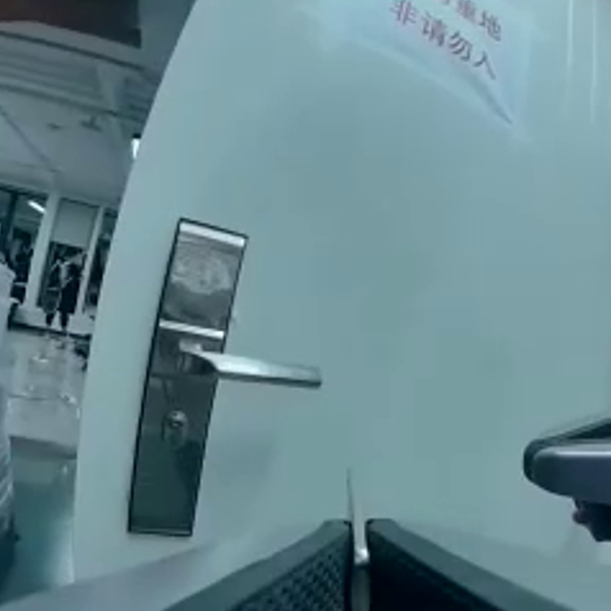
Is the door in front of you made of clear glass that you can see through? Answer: No, it's opaque.
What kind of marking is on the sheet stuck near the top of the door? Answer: Red Chinese characters
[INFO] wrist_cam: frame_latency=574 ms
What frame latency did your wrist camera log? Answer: The logged frame latency was 574 ms.
To pick up the lock plate located at (170, 424), how wide is it across? A rough figure will do. Reply in plain English. Answer: Measured across, the lock plate located at (170, 424) comes to 73 mm.
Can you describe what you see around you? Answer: A pale door with a metal lever on a dark, upright lock plate fills most of my view, and a sign with red Chinese writing is stuck near its top. Past the door's edge on the left is a bright indoor space with windows along the far side. Dark textured gripper fingers show at the bottom of the view.
